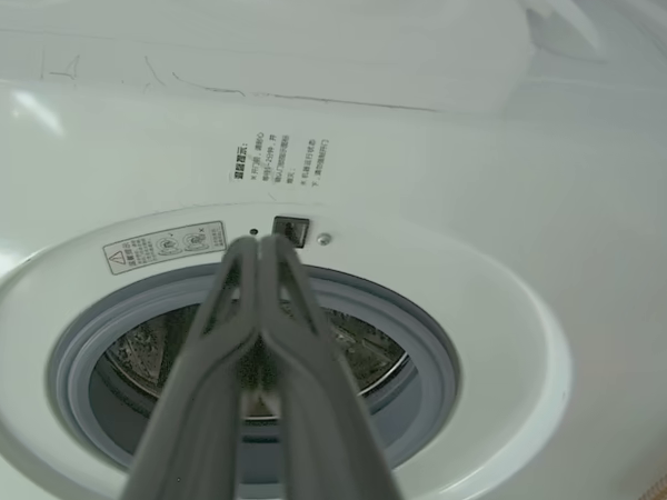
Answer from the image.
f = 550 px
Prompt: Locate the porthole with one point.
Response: (69, 385)

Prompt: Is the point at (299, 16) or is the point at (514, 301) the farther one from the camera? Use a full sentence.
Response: Comparing how far the point at (299, 16) and the point at (514, 301) are from the camera, the farther is the point at (514, 301).

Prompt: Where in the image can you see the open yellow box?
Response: This image doesn't seem to have an open yellow box in it.

